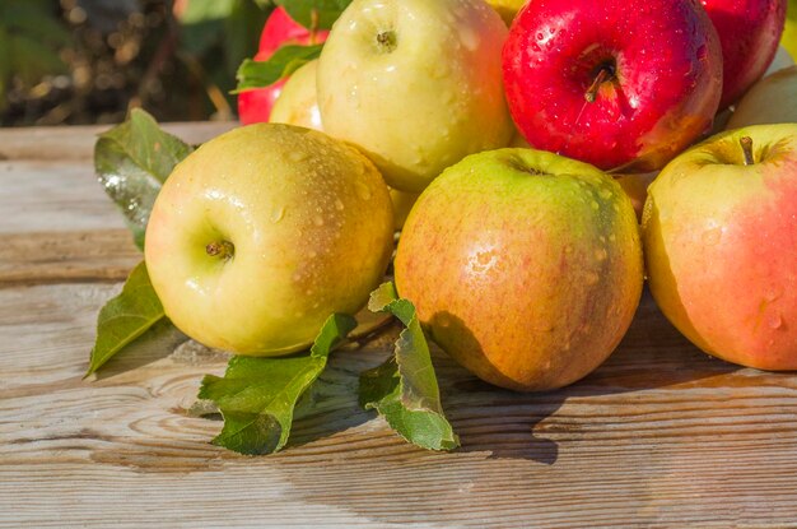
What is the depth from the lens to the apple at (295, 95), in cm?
61.5
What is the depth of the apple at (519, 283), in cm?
53.1
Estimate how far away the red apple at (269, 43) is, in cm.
69.1
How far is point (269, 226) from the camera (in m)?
0.55
